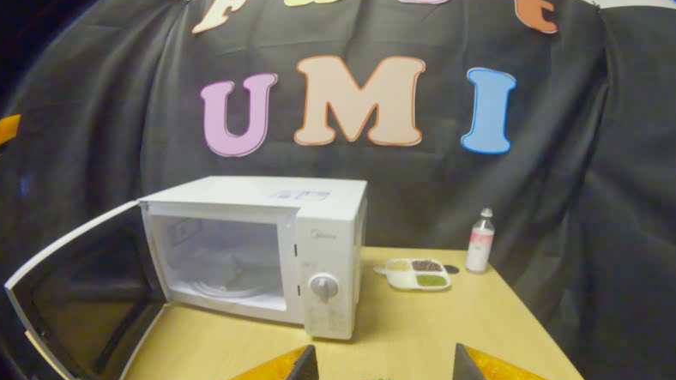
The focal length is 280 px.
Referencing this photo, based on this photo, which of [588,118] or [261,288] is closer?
[261,288]

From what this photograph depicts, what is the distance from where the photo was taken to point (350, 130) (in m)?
0.814

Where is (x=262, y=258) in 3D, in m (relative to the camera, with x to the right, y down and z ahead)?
(-0.194, 0.185, 0.653)

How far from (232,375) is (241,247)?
39.7 cm

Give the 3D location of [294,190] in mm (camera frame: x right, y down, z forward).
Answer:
(-86, -2, 544)

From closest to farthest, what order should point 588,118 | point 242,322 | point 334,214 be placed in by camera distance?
1. point 334,214
2. point 242,322
3. point 588,118

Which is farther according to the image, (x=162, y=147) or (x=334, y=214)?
(x=162, y=147)

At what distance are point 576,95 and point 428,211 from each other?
2.415 feet

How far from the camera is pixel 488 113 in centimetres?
73.8

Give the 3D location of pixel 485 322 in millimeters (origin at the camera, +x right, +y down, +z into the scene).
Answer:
(302, 308, 448)

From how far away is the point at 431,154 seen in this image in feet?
2.599

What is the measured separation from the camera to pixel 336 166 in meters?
0.839

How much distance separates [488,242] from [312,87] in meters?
0.727

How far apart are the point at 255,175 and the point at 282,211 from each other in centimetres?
51.0

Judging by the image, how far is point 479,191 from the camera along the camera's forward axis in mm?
785

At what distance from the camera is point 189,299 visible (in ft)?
1.589

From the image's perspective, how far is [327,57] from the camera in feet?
2.570

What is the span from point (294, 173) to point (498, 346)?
29.76 inches

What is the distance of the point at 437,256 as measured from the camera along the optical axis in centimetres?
79.2

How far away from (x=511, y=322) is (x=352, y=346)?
35.4 centimetres

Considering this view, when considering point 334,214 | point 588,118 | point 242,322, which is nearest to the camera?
point 334,214

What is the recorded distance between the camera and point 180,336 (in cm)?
39.8
